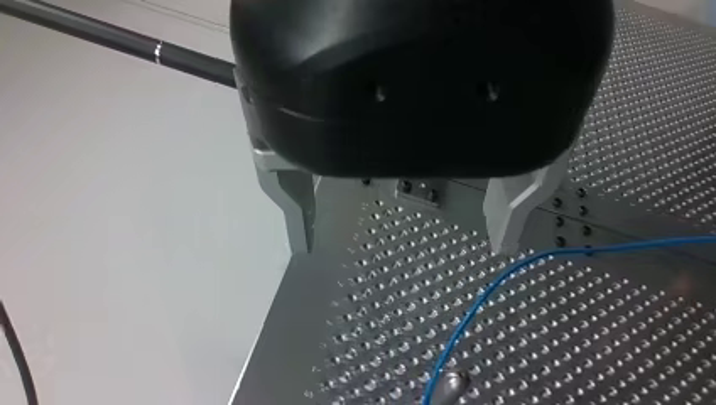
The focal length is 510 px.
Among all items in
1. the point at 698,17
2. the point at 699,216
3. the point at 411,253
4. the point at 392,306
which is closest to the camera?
the point at 392,306

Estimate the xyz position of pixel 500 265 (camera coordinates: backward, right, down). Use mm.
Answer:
(-498, 133, 46)

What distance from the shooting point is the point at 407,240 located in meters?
0.49

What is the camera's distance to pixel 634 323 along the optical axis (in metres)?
0.49

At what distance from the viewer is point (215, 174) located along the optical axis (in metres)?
0.52

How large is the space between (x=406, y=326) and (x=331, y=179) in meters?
0.17

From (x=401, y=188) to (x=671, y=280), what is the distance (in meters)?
0.30

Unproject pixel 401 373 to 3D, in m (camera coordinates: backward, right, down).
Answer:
(-0.402, 0.029, 0.122)

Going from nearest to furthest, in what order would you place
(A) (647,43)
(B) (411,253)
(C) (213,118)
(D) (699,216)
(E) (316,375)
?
(E) (316,375)
(B) (411,253)
(C) (213,118)
(D) (699,216)
(A) (647,43)

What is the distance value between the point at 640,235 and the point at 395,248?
0.956 ft

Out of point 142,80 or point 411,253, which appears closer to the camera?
point 411,253

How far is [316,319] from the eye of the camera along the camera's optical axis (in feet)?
1.36

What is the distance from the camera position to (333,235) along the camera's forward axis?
476 mm

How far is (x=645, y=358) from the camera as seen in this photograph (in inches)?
18.21

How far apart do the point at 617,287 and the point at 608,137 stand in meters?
0.26

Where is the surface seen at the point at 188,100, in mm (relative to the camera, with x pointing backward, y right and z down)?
(-597, -204, -137)

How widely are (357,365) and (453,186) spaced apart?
0.794 ft

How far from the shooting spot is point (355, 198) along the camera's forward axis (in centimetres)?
51.4

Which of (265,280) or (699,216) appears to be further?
(699,216)

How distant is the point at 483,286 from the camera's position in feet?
1.56

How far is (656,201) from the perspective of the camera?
621 millimetres

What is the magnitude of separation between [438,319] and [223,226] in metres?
0.22

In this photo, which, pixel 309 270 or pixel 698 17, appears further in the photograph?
pixel 698 17
